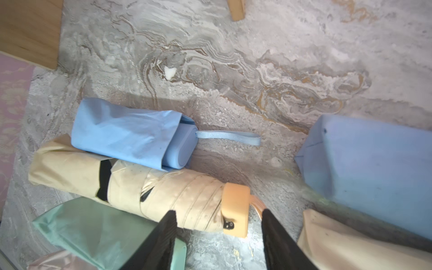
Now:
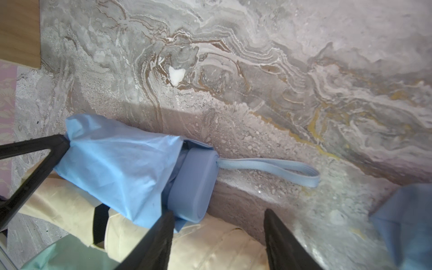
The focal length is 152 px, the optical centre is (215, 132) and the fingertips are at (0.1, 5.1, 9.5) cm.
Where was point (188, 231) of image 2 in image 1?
[171, 175]
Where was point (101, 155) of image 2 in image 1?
[111, 122]
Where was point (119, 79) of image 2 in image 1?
[125, 77]
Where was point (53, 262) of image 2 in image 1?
[61, 216]
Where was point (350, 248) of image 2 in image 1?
[284, 182]
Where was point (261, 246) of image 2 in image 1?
[223, 182]
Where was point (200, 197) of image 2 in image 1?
[182, 149]
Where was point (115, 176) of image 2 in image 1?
[123, 135]
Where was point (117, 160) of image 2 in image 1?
[125, 124]
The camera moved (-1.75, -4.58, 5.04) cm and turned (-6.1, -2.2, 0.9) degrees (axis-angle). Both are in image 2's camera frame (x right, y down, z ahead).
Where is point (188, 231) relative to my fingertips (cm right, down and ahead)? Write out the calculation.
Same point in image 1: (171, 175)
Lens distortion: small
Corrected for the turn = (171, 175) rotated by (6.1, 2.2, -0.9) degrees = (179, 158)
Disparity in y = 158 − 231 = -73 px
Pixels from centre = 158 − 132 = 26 px
Depth = (focal length × move down − pixels from centre × move ahead) ÷ disparity = (152 × (-4.58) − 26 × 5.04) ÷ (-73) = (-696.16 − 131.04) ÷ (-73) = -827.2 ÷ (-73) = 11.3 cm
Right of the camera ≈ -2.1 cm
Down from the camera ≈ 6.9 cm
Offset = (right, down, depth) − fingertips = (-2.1, 6.9, 11.3) − (0.1, 5.1, 9.5) = (-2.2, 1.8, 1.8) cm
Between the fingers? no
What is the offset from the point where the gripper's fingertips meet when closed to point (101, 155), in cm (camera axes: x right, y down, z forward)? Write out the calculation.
Same point in image 1: (111, 122)
Lens distortion: small
Corrected for the turn = (111, 122) rotated by (6.1, 2.2, -0.9) degrees = (118, 108)
Disparity in y = 108 − 155 = -47 px
Pixels from centre = 108 − 132 = -24 px
Depth = (focal length × move down − pixels from centre × move ahead) ÷ disparity = (152 × (-4.58) − (-24) × 5.04) ÷ (-47) = (-696.16 − (-120.96)) ÷ (-47) = -575.2 ÷ (-47) = 12.2 cm
Right of the camera ≈ -9.3 cm
Down from the camera ≈ 1.8 cm
Offset = (right, down, depth) − fingertips = (-9.3, 1.8, 12.2) − (0.1, 5.1, 9.5) = (-9.4, -3.3, 2.7) cm
Between the fingers? no
